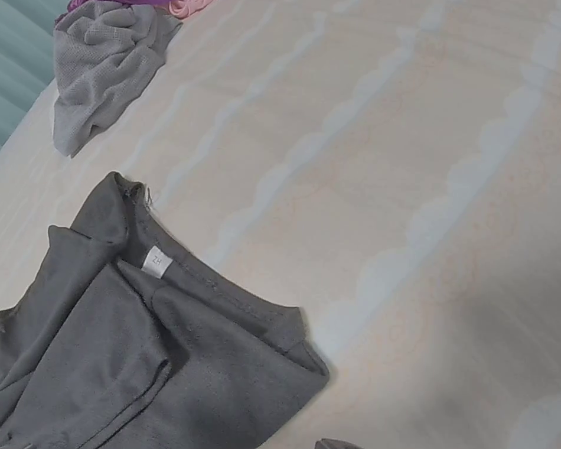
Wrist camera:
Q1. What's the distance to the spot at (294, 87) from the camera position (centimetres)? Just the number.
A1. 21.0

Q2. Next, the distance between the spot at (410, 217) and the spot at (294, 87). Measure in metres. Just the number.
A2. 0.124

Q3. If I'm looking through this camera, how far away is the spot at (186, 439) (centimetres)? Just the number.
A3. 10.6

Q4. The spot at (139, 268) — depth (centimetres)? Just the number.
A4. 16.9

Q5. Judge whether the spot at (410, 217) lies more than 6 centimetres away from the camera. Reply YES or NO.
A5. YES.

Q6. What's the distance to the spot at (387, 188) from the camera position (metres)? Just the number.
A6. 0.145

